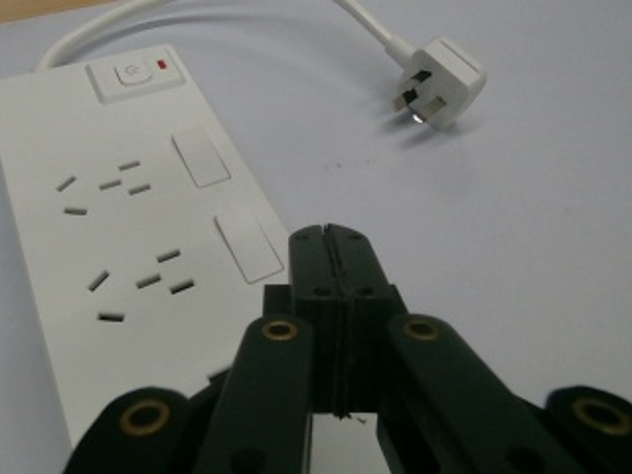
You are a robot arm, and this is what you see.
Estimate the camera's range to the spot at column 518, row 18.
About 0.310 m
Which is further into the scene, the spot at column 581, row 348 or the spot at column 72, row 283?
The spot at column 581, row 348
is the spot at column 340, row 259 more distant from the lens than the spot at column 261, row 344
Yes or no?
Yes
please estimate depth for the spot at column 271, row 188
About 0.195 m
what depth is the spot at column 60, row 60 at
About 0.213 m
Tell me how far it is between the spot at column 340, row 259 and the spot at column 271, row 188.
About 0.111 m
